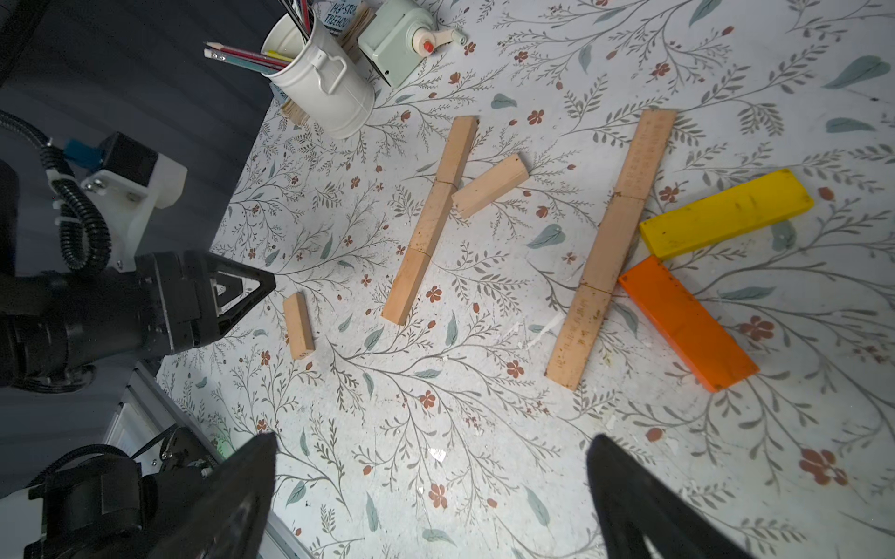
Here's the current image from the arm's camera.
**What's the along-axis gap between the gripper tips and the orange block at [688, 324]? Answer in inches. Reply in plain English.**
Counting only the direction the gripper points, the orange block at [688, 324] is ahead of the jaw tips by 4.6 in.

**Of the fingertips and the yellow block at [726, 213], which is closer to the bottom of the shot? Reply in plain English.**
The fingertips are nearer the bottom of the shot than the yellow block at [726, 213].

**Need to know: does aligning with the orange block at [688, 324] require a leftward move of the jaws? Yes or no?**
No

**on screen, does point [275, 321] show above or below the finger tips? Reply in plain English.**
In the image, point [275, 321] is above the finger tips.

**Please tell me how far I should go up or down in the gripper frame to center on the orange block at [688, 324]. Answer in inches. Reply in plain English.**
The gripper's vertical error to the orange block at [688, 324], expressed in its own frame, is 1.5 in down.

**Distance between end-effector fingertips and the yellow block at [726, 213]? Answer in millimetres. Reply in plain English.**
Measured at the fingertips, my distance to the yellow block at [726, 213] is 259 mm.

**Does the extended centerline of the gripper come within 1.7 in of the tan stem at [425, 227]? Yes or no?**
Yes

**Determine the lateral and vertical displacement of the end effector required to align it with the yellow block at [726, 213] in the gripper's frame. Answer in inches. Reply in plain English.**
Aligning the claw with the yellow block at [726, 213] in gripper coordinates takes 8.1 in right and 1.0 in up.

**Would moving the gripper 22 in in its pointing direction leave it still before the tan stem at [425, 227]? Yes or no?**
No

